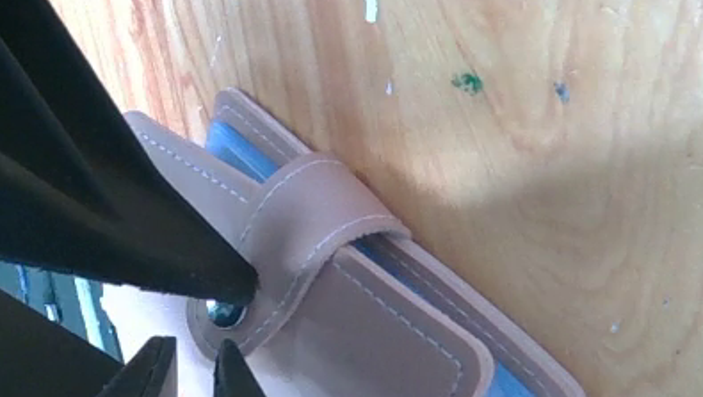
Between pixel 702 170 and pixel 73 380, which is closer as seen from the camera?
pixel 702 170

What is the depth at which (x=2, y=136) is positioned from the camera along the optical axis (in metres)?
0.111

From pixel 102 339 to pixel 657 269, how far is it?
0.195 meters

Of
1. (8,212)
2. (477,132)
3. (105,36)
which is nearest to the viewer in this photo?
(8,212)

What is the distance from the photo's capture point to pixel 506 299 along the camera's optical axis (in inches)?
5.43

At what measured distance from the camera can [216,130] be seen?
177mm

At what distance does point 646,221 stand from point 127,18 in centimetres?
14.4

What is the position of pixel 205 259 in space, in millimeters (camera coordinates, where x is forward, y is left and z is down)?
(132, 26, 11)

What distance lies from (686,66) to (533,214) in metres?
0.032

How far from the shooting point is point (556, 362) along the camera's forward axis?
0.436 ft

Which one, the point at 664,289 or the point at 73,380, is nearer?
the point at 664,289

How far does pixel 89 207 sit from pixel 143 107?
3.80 inches

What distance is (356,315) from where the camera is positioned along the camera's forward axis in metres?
0.134

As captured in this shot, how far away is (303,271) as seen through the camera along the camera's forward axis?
139 millimetres

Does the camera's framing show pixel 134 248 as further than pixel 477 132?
No

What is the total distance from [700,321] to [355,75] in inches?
2.88

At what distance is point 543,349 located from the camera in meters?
0.135

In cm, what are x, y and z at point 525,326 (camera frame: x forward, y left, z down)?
(13.6, -2.9, 2.2)

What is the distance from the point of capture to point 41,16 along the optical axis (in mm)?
130

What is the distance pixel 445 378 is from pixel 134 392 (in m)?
0.049

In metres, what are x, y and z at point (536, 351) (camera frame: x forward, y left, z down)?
(0.134, -0.030, 0.026)

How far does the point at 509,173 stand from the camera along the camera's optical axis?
0.133 meters

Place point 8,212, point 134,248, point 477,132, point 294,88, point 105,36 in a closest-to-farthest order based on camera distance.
1. point 8,212
2. point 134,248
3. point 477,132
4. point 294,88
5. point 105,36
